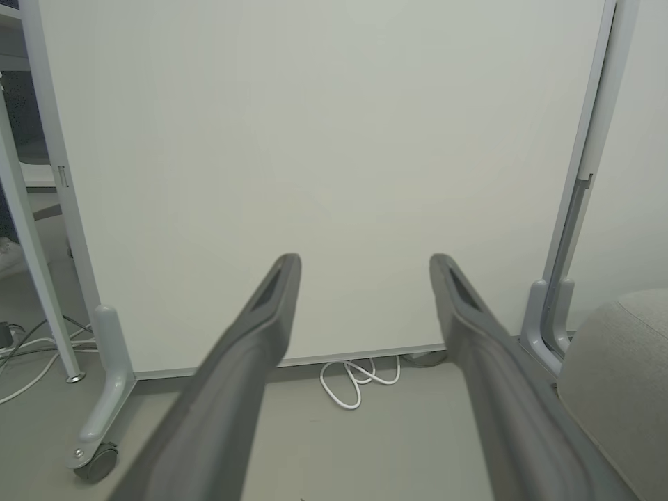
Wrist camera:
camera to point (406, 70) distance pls 22.9 in.
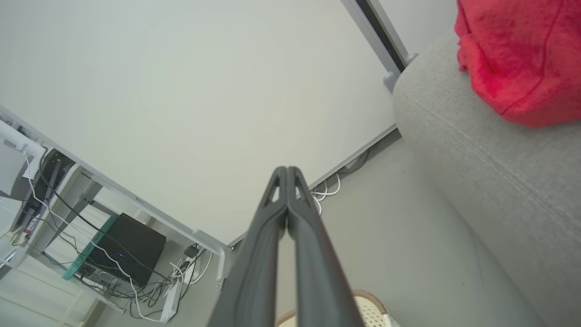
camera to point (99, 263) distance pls 60.3 in.
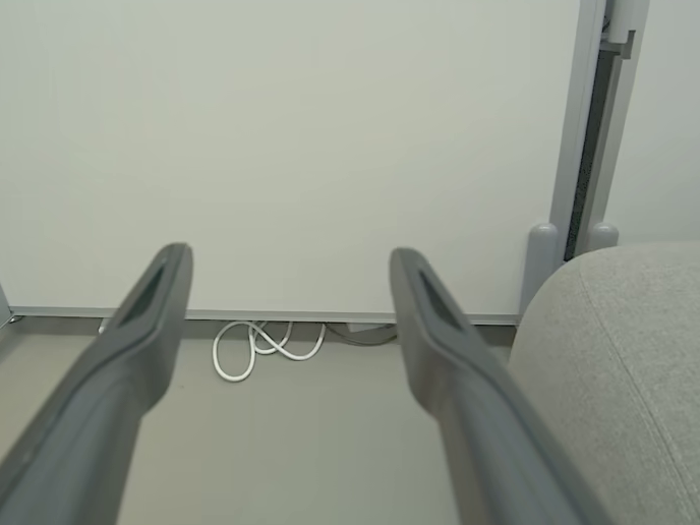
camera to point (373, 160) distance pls 27.9 in.
